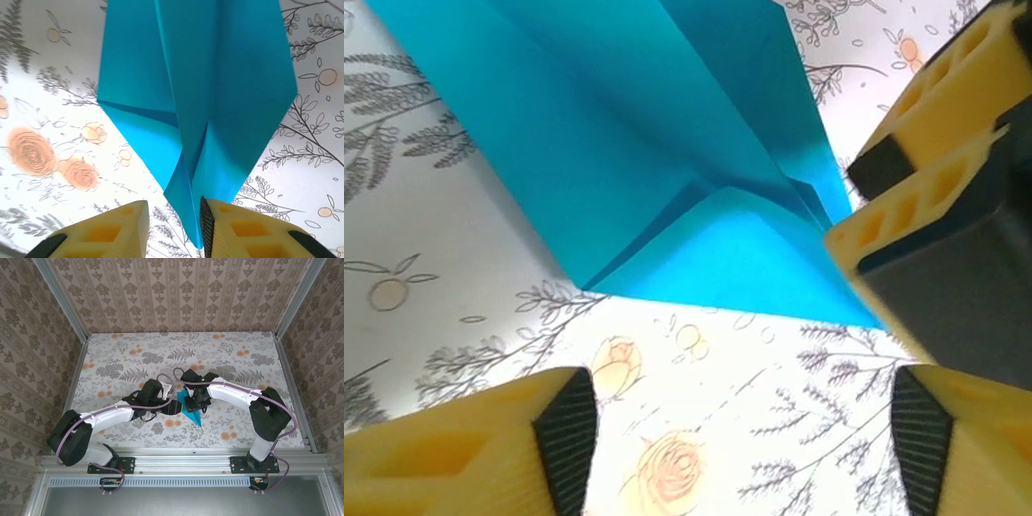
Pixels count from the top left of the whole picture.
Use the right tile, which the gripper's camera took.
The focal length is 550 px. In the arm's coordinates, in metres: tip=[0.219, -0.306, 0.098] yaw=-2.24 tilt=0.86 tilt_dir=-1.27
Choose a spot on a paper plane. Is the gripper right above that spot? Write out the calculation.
Paper plane: pixel (616, 120)
Going straight down, the gripper lands at: (587, 360)
Offset right in the image: about 0.004 m
Offset up in the image: about 0.073 m
Image right, in the arm's axes = (cos(yaw), sin(yaw)) = (cos(-2.24), sin(-2.24)) = (-0.620, -0.784)
Image up, in the arm's axes = (-sin(yaw), cos(yaw)) = (0.784, -0.620)
Move = offset right * image right + offset up * image up = 0.004 * (-0.620, -0.784) + 0.073 * (0.784, -0.620) = (0.055, -0.048) m
New position = tip + move = (0.219, -0.306) + (0.055, -0.048) = (0.274, -0.354) m
Distance to move = sqrt(0.055^2 + (-0.048)^2) = 0.073 m
Lined up (within 0.02 m)? 0.073 >= 0.02, so no
